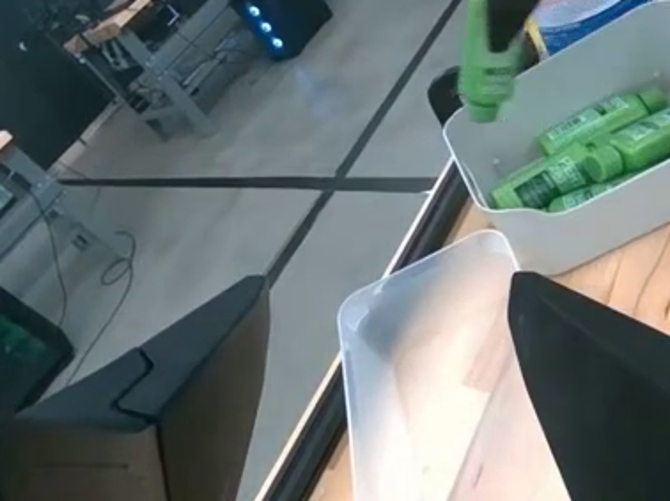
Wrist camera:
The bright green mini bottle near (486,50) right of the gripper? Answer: yes
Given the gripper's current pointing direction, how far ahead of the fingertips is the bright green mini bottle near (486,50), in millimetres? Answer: 293mm more.
